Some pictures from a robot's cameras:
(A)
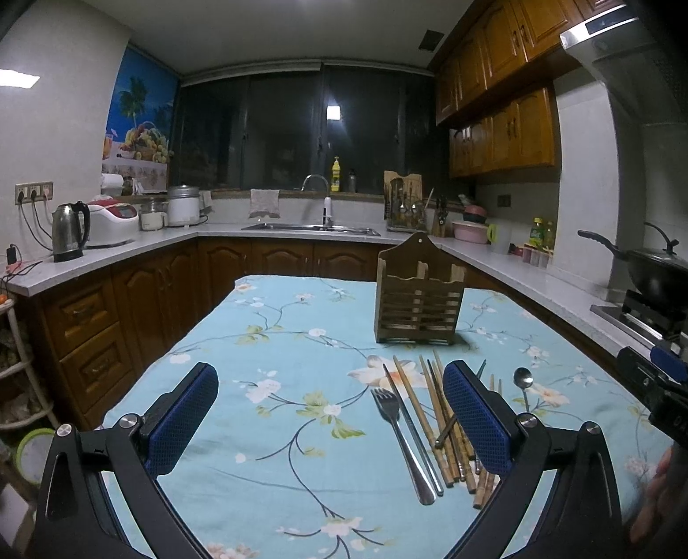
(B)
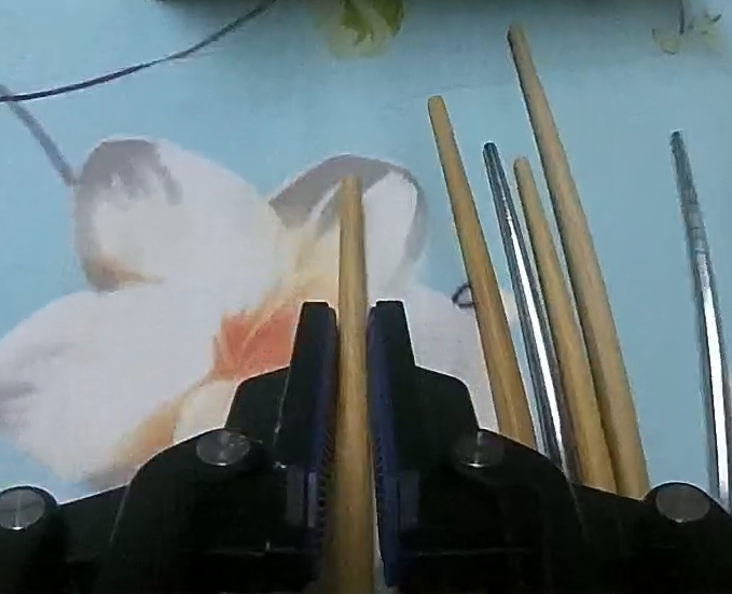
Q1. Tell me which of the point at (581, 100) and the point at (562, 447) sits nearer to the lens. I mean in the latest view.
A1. the point at (562, 447)

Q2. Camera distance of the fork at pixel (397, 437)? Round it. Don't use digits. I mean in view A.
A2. ten inches

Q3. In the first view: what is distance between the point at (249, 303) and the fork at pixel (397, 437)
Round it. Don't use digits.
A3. seventeen inches

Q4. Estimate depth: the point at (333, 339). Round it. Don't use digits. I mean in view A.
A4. eighteen inches

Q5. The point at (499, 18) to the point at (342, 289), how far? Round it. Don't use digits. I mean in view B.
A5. four inches

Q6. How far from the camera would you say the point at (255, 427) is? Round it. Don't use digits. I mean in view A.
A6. ten inches

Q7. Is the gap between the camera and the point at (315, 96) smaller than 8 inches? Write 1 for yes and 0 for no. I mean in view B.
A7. 1

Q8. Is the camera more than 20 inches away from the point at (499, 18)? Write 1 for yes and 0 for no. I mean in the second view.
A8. 0

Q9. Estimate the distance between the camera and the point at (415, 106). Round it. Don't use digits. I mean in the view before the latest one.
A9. seventy-five inches

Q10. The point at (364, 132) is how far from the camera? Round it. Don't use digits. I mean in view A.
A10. seventy-eight inches

